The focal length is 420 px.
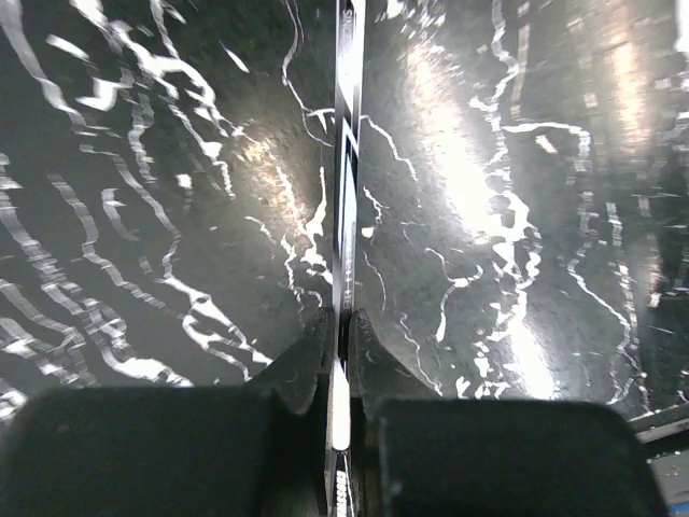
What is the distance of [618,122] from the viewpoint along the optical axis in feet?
0.608

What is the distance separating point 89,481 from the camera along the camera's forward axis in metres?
0.029

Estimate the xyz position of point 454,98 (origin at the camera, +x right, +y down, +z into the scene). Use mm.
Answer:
(47, -71, 181)

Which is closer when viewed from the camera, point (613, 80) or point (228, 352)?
point (613, 80)

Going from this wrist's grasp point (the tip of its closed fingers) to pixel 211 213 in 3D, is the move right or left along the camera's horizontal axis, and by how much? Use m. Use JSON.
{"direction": "left", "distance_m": 0.064}

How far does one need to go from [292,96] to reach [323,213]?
2.17 inches

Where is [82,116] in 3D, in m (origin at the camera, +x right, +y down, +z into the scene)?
(-0.116, -0.064, 0.183)

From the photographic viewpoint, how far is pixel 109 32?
169 mm

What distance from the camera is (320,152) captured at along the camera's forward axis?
0.626ft

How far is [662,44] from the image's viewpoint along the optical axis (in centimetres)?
17.2

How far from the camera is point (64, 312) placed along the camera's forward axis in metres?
0.229

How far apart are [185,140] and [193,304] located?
0.288 feet

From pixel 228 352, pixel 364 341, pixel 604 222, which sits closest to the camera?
pixel 364 341

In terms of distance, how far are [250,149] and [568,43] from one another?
14.2 centimetres

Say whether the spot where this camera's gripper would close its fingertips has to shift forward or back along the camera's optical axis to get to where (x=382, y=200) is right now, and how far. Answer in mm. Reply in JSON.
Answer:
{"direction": "forward", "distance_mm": 52}

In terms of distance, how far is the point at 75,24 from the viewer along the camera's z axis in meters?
0.167

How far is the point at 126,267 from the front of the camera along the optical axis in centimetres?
21.7

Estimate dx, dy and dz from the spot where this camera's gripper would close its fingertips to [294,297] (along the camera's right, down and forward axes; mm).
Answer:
(-26, 0, 77)

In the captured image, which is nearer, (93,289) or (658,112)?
(658,112)

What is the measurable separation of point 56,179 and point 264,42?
0.385 ft

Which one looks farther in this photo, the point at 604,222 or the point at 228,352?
the point at 228,352

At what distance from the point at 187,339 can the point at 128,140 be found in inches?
4.39

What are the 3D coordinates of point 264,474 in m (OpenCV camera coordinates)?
(-0.009, 0.024, 0.047)

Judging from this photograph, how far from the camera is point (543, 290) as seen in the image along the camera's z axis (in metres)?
0.225

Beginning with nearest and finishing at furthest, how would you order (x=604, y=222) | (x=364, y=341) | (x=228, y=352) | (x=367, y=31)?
(x=364, y=341) < (x=367, y=31) < (x=604, y=222) < (x=228, y=352)

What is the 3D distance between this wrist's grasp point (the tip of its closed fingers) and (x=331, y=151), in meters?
0.081
